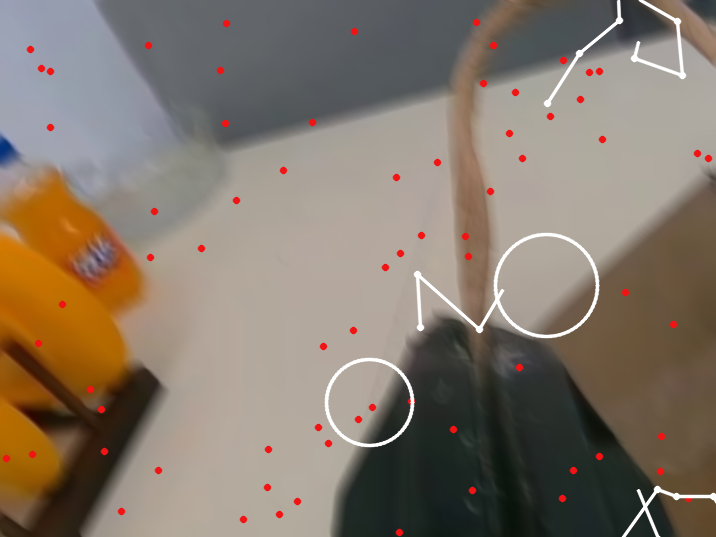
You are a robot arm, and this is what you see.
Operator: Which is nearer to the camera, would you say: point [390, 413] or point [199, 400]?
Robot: Of point [390, 413] and point [199, 400], the one in front from the camera's view is point [390, 413].
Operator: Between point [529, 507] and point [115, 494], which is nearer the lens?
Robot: Looking at point [115, 494] and point [529, 507], the camera sits closer to point [529, 507].
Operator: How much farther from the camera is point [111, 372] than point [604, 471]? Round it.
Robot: Along the optical axis, point [111, 372] lies beyond point [604, 471] by 35 cm.
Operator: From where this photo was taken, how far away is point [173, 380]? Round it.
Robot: The depth of point [173, 380] is 45 cm.
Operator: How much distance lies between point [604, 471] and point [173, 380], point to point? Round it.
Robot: The straight-line distance between point [604, 471] and point [173, 380] is 42 cm.
